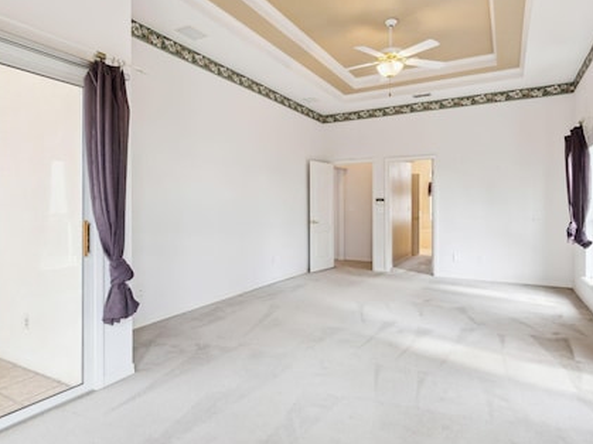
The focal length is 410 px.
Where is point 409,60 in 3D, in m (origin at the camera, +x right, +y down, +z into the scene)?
(1.17, -1.71, 4.42)

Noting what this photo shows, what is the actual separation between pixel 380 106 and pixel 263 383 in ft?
19.3

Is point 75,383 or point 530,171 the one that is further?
point 530,171

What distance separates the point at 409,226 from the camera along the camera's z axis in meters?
10.3

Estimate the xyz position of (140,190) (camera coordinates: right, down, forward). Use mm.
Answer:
(-1593, -323, 4000)

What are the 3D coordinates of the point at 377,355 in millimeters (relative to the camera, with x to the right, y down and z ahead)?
(639, 1088, 3397)

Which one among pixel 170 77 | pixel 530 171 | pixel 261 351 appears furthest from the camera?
pixel 530 171

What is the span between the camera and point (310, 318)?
14.6ft

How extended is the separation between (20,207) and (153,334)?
167 centimetres

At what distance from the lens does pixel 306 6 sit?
156 inches

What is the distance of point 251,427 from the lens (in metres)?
2.25

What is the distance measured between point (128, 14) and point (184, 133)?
1797mm

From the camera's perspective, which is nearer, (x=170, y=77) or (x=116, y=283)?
(x=116, y=283)

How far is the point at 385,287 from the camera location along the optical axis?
6160 millimetres

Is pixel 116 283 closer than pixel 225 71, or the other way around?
pixel 116 283

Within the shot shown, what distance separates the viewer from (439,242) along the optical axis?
23.7 feet

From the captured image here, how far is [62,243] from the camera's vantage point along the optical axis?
2.71 meters

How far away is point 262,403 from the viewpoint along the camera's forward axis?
253 centimetres

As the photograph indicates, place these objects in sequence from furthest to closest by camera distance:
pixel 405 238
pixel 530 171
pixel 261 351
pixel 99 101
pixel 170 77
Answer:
pixel 405 238 → pixel 530 171 → pixel 170 77 → pixel 261 351 → pixel 99 101

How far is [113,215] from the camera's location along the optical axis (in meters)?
2.53

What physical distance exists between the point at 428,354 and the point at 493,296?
273 cm

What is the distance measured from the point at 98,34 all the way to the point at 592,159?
5270 mm

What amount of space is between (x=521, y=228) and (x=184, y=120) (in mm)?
5366
